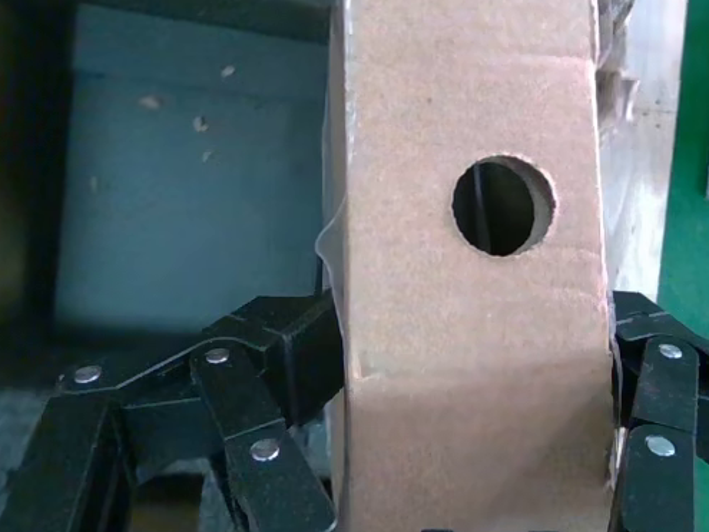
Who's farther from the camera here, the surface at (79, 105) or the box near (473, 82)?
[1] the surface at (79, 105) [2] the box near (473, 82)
[1]
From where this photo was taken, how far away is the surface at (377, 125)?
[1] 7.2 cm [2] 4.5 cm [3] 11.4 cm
[3]
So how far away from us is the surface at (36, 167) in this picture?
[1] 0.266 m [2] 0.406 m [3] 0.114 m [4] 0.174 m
[2]
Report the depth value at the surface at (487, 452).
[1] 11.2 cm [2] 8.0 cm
[1]
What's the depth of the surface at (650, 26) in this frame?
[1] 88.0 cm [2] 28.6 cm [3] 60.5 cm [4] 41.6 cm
[4]
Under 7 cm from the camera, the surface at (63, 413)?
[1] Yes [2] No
[2]
